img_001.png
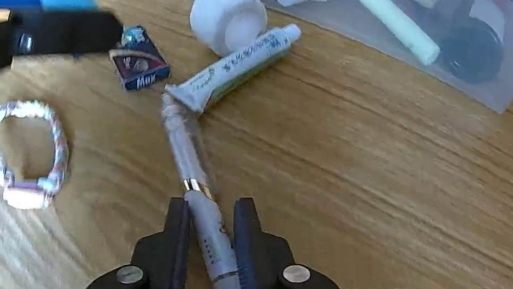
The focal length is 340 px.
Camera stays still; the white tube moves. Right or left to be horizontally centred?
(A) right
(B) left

B

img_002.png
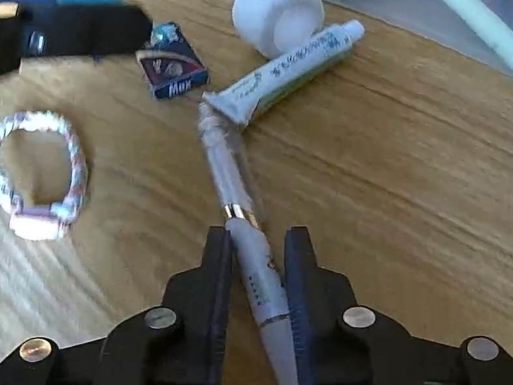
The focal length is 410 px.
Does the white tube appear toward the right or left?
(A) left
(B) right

B

